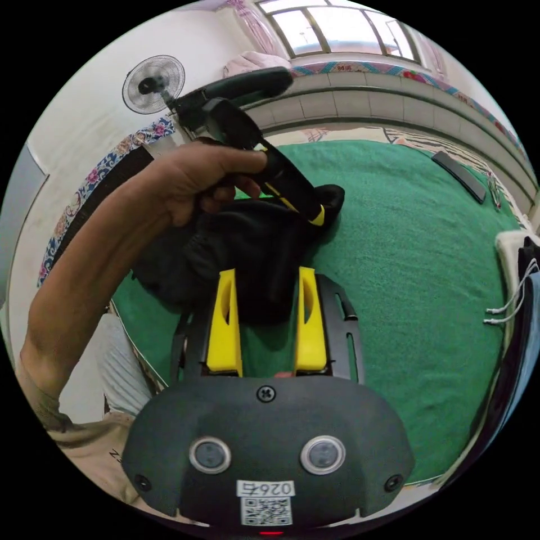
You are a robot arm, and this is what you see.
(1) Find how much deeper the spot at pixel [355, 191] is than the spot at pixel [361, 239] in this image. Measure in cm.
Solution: about 5.3 cm
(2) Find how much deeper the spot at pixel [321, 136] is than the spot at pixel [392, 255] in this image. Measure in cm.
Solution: about 28.4 cm
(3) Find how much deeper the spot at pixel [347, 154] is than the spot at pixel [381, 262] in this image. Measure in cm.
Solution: about 14.7 cm
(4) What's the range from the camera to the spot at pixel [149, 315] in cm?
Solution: about 37.9 cm
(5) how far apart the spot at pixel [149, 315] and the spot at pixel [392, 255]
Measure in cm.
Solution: about 60.8 cm
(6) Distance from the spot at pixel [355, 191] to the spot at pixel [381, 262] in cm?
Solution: about 19.4 cm
